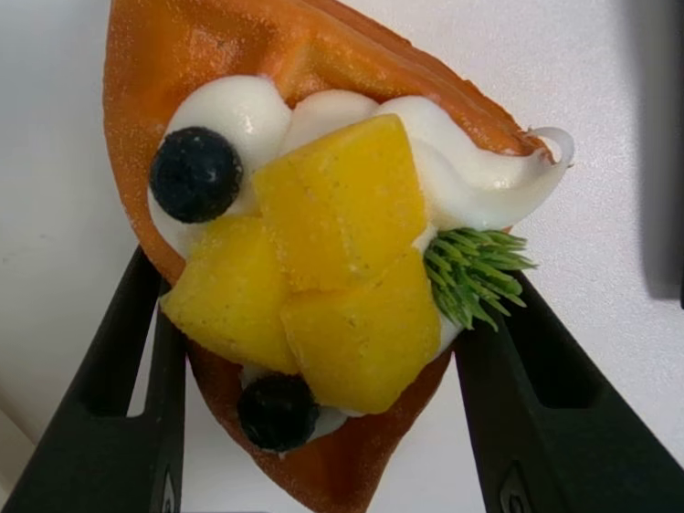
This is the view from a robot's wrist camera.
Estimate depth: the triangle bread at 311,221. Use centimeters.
About 8.1 centimeters.
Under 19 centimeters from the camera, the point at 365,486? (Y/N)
Y
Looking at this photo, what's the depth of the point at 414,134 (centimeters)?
I'd say 9.3 centimeters.
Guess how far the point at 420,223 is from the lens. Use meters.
0.090 meters or so.
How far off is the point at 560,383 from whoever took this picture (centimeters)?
Estimated at 9.9 centimeters.
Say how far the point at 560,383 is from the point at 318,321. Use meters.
It comes to 0.043 meters.
